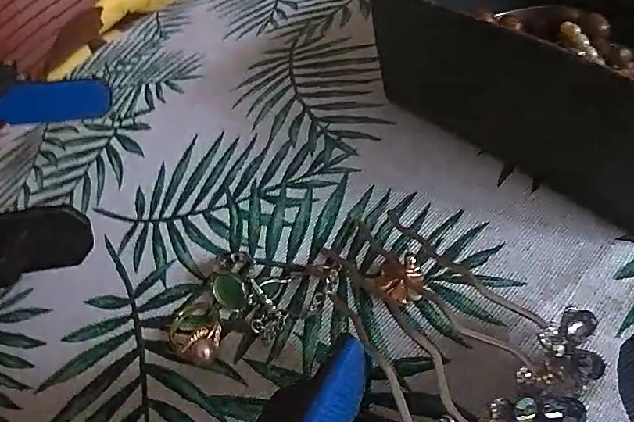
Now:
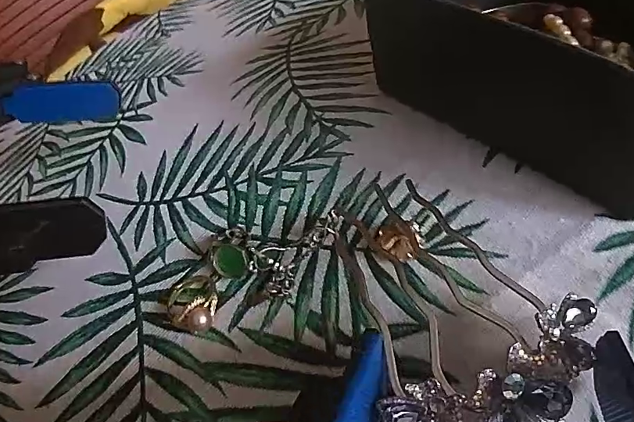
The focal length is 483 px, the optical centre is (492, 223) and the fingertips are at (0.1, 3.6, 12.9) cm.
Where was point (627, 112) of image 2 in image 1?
out of view
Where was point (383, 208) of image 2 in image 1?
[395, 229]
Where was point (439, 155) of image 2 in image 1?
[452, 172]
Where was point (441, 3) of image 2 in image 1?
[450, 11]
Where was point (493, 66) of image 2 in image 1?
[508, 81]
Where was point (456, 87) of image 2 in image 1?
[468, 101]
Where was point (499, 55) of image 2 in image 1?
[512, 66]
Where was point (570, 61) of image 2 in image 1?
[588, 74]
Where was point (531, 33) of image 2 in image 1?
[547, 46]
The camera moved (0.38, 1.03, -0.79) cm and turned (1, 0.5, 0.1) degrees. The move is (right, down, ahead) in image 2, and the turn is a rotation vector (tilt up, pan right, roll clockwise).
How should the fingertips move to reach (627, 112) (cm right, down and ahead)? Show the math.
Match in image 1: out of view, so can't triangulate
Depth by eye ≈ 13.1 cm
Right of the camera ≈ 3.8 cm
Down from the camera ≈ -3.2 cm
Offset = (right, down, depth) − fingertips = (3.8, -3.2, 13.1) − (0.1, 3.6, 12.9) = (3.7, -6.8, 0.2) cm
Between the fingers? no
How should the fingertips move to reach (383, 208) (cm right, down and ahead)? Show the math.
Match in image 1: (395, 229)
Lens distortion: small
Corrected for the turn = (395, 229) rotated by (-1, -0.5, -0.1) degrees = (391, 238)
Disparity in y = 238 − 208 = 30 px
Pixels from centre = 238 − 223 = 15 px
Depth = (focal length × move down − pixels from centre × move ahead) ÷ disparity = (483 × 1.03 − 15 × (-0.79)) ÷ 30 = (497.49 − (-11.85)) ÷ 30 = 509.34 ÷ 30 = 17.0 cm
Right of the camera = (x − centre x) × depth ÷ focal length = (383 − 492) × 17.0 ÷ 483 = -3.8 cm
Down from the camera = (y − centre y) × depth ÷ focal length = (208 − 223) × 17.0 ÷ 483 = -0.5 cm
Offset = (right, down, depth) − fingertips = (-3.8, -0.5, 17.0) − (0.1, 3.6, 12.9) = (-3.9, -4.1, 4.1) cm
Between the fingers? no
